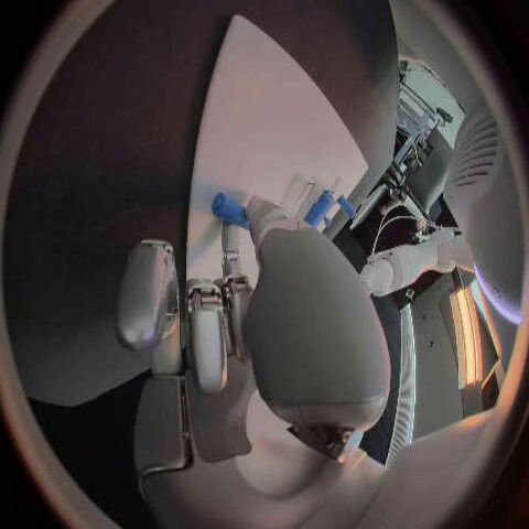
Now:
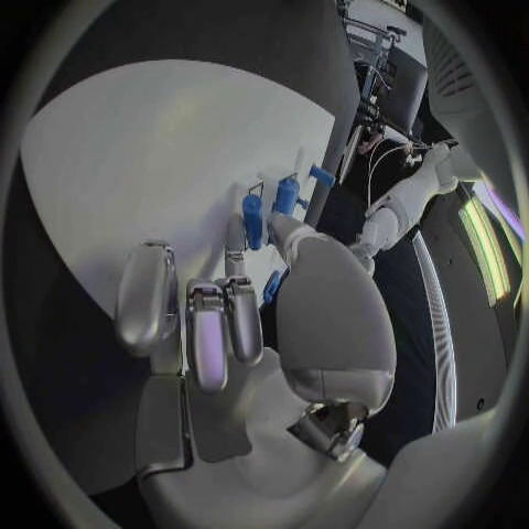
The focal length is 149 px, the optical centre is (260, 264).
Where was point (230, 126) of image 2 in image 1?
[314, 135]
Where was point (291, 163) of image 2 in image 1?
[331, 182]
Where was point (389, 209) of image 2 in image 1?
[388, 263]
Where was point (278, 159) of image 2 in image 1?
[325, 174]
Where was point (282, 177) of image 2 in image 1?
[326, 188]
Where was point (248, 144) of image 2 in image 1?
[316, 153]
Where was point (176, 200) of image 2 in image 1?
[272, 156]
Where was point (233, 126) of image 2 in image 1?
[315, 136]
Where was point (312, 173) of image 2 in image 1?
[339, 200]
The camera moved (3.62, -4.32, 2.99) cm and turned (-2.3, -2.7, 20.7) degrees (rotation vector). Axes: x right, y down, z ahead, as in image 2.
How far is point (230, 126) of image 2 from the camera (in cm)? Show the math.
Same point in image 1: (314, 135)
Lens distortion: too large to triangulate
Depth by eye ≈ 7.8 cm
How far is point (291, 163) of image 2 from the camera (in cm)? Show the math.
Same point in image 1: (331, 182)
Lens distortion: too large to triangulate
Depth by eye ≈ 16.5 cm
